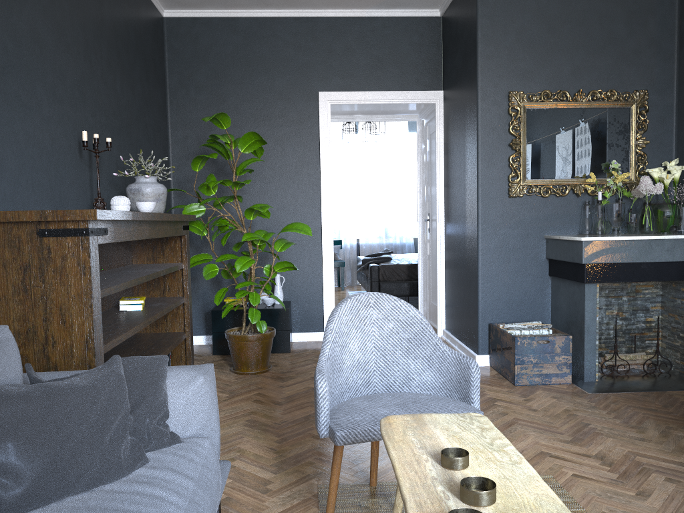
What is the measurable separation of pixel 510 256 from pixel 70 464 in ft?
11.7

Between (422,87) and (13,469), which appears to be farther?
(422,87)

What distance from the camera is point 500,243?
4.42 metres

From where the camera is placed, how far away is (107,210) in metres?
2.30

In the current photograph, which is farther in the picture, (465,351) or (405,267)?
(405,267)

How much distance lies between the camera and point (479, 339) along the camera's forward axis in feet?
14.6

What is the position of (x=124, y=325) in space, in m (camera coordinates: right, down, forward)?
(-1.08, 0.30, 2.93)

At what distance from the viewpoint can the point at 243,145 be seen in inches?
167

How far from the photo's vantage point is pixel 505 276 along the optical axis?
14.6 feet

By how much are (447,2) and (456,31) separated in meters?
0.40

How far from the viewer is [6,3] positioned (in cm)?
249

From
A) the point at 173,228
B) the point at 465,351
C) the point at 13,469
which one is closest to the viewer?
the point at 13,469

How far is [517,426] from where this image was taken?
315 cm

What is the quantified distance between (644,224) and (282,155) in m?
3.03

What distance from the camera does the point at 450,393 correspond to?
7.68 ft

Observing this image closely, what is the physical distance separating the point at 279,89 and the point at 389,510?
4070 millimetres

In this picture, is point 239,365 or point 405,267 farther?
point 405,267

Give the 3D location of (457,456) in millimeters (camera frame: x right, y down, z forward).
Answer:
(270, 444, 1379)

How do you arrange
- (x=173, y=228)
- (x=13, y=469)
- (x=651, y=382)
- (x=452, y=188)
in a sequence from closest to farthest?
(x=13, y=469) < (x=173, y=228) < (x=651, y=382) < (x=452, y=188)

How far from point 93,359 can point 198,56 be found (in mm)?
3784

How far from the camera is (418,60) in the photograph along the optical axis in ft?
17.7

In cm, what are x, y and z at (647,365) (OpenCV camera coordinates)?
(218, 71, 422)

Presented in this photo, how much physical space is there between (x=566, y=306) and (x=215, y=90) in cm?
350
